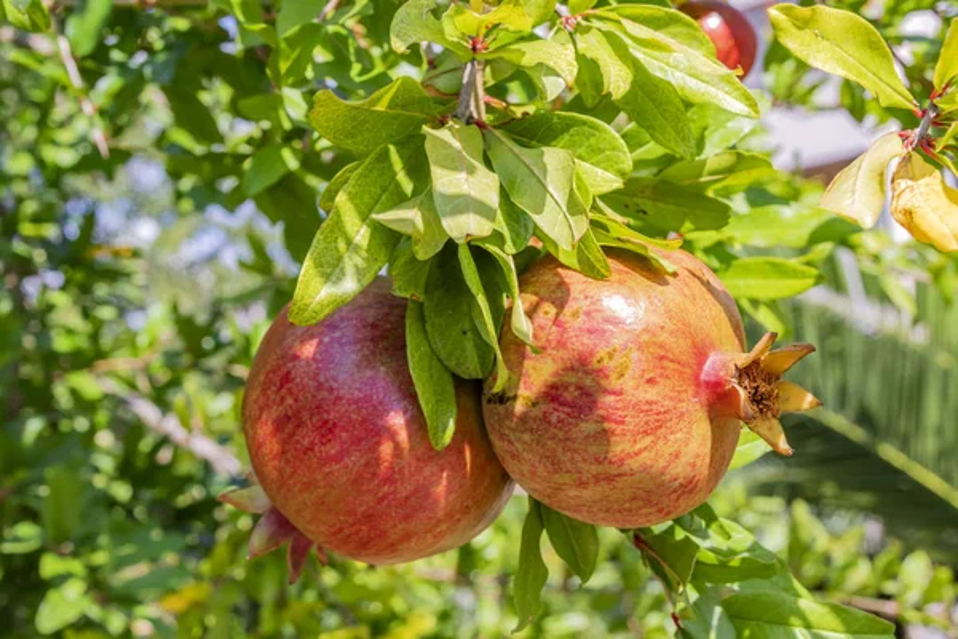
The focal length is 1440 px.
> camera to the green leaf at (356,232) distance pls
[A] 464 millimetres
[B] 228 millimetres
A
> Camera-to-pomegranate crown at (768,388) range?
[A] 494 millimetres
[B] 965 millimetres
A
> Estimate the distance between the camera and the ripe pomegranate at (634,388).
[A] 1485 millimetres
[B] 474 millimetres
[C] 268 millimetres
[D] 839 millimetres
B
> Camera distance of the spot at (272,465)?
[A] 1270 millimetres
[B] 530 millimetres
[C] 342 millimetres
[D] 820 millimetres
B
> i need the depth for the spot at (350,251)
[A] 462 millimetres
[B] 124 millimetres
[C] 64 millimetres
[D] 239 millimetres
A
